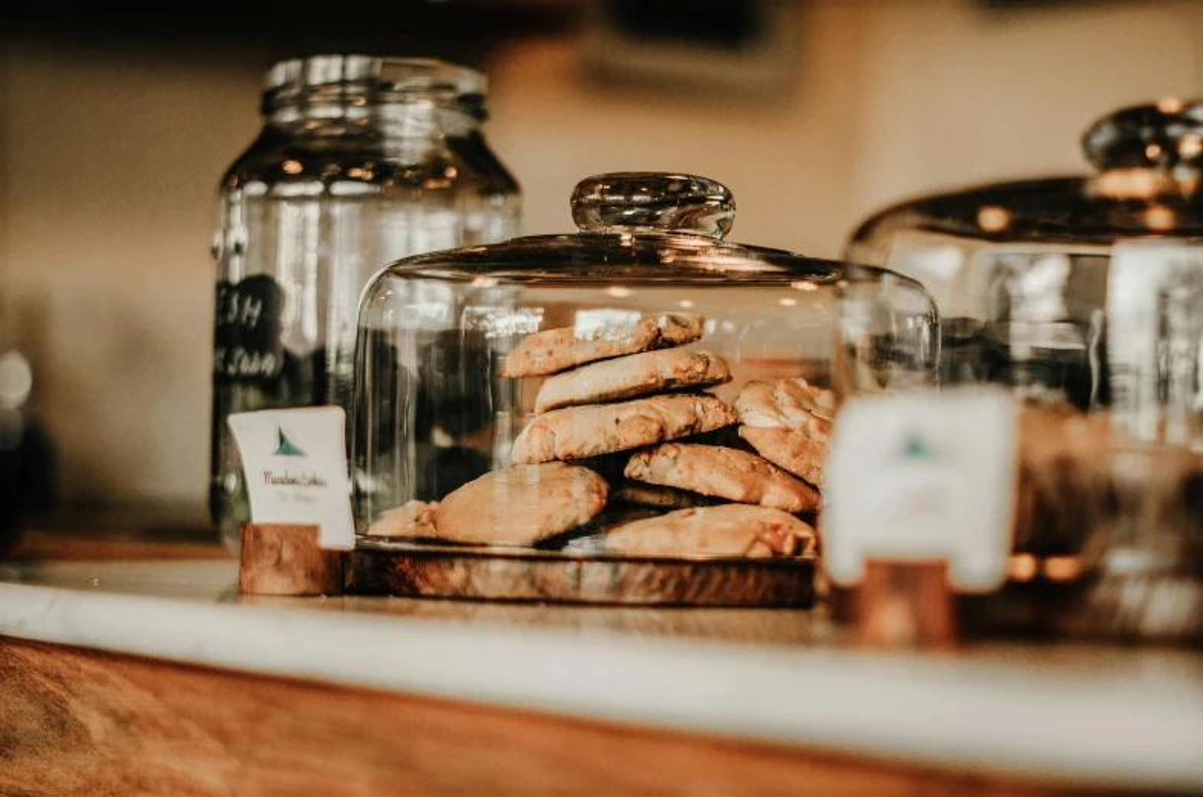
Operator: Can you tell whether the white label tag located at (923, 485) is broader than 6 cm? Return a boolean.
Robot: True
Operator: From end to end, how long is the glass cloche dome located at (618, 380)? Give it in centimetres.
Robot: Approximately 27.1 cm
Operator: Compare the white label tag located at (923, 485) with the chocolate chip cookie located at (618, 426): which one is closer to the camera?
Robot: The white label tag
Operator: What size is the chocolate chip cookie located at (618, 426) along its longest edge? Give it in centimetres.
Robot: Approximately 9.9 cm
